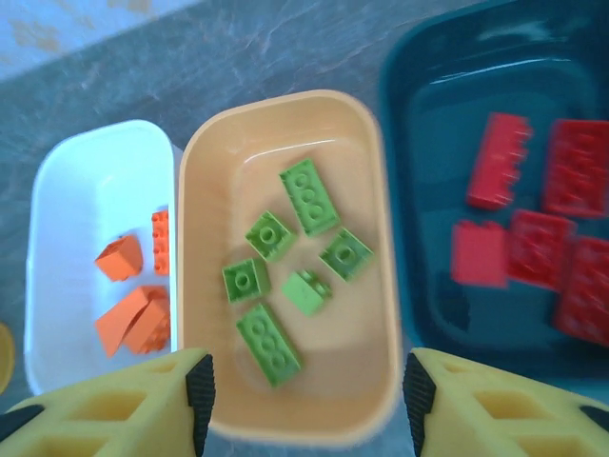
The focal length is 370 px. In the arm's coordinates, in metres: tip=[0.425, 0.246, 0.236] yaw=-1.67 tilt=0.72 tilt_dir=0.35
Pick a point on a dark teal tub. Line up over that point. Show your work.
Dark teal tub: pixel (400, 76)
Going straight down, the gripper lands at: (393, 323)
Offset right in the image ≈ 0.009 m
Offset up in the image ≈ 0.179 m
Image right, in the arm's axes = (cos(yaw), sin(yaw)) = (cos(-1.67), sin(-1.67)) = (-0.099, -0.995)
Image up, in the arm's axes = (-sin(yaw), cos(yaw)) = (0.995, -0.099)
Move = offset right × image right + offset up × image up = 0.009 × (-0.099, -0.995) + 0.179 × (0.995, -0.099) = (0.177, -0.027) m
Goal = tip + move = (0.425, 0.246) + (0.177, -0.027) = (0.602, 0.219) m
Length of the move = √(0.177² + (-0.027)²) = 0.179 m
Already lined up (within 0.02 m)? 0.179 ≥ 0.02, so no
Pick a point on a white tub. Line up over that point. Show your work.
White tub: pixel (95, 171)
Going straight down, the gripper lands at: (393, 323)
Offset right in the image ≈ -0.314 m
Offset up in the image ≈ 0.147 m
Image right, in the arm's axes = (cos(yaw), sin(yaw)) = (cos(-1.67), sin(-1.67)) = (-0.099, -0.995)
Image up, in the arm's axes = (-sin(yaw), cos(yaw)) = (0.995, -0.099)
Move = offset right × image right + offset up × image up = -0.314 × (-0.099, -0.995) + 0.147 × (0.995, -0.099) = (0.177, 0.298) m
Goal = tip + move = (0.425, 0.246) + (0.177, 0.298) = (0.602, 0.544) m
Length of the move = √(0.177² + 0.298²) = 0.347 m
Already lined up (within 0.02 m)? 0.347 ≥ 0.02, so no
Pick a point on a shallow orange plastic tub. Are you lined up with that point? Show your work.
Shallow orange plastic tub: pixel (285, 100)
Going straight down, the gripper lands at: (393, 323)
Offset right in the image ≈ -0.073 m
Offset up in the image ≈ 0.163 m
Image right, in the arm's axes = (cos(yaw), sin(yaw)) = (cos(-1.67), sin(-1.67)) = (-0.099, -0.995)
Image up, in the arm's axes = (-sin(yaw), cos(yaw)) = (0.995, -0.099)
Move = offset right × image right + offset up × image up = -0.073 × (-0.099, -0.995) + 0.163 × (0.995, -0.099) = (0.169, 0.056) m
Goal = tip + move = (0.425, 0.246) + (0.169, 0.056) = (0.594, 0.302) m
Length of the move = √(0.169² + 0.056²) = 0.178 m
Lined up (within 0.02 m)? 0.178 ≥ 0.02, so no
